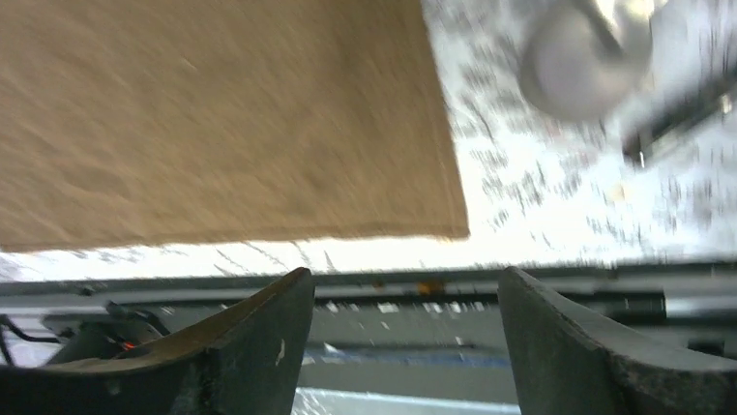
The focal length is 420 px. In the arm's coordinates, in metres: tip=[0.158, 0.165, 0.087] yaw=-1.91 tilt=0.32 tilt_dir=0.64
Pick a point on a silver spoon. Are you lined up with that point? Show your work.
Silver spoon: pixel (587, 53)
Where the gripper would land: (452, 155)
Error right in the picture ≈ 0.050 m
Error up in the picture ≈ 0.059 m
Picture right, in the arm's axes = (cos(yaw), sin(yaw)) = (cos(-1.91), sin(-1.91)) = (-0.333, -0.943)
Picture up, in the arm's axes = (-sin(yaw), cos(yaw)) = (0.943, -0.333)
Move = error right * picture right + error up * picture up = 0.050 * (-0.333, -0.943) + 0.059 * (0.943, -0.333) = (0.039, -0.067) m
Target = tip + move = (0.158, 0.165) + (0.039, -0.067) = (0.197, 0.098) m
Length of the move = sqrt(0.039^2 + (-0.067)^2) = 0.078 m
Lined up (within 0.02 m)? 0.078 >= 0.02, so no
